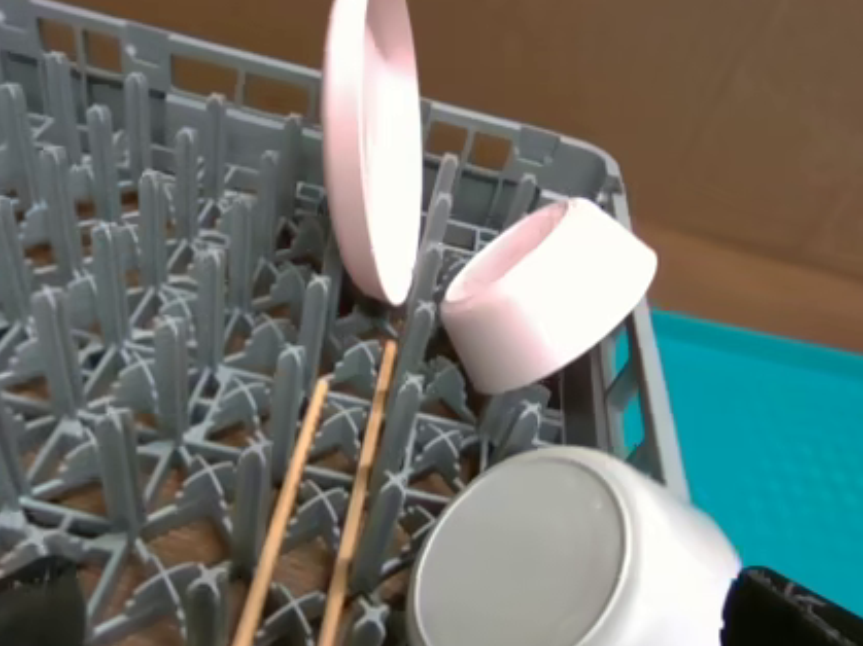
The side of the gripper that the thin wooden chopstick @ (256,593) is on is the left.
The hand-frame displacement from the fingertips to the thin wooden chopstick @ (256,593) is 2.4 inches to the left, 5.4 inches down and 5.3 inches forward.
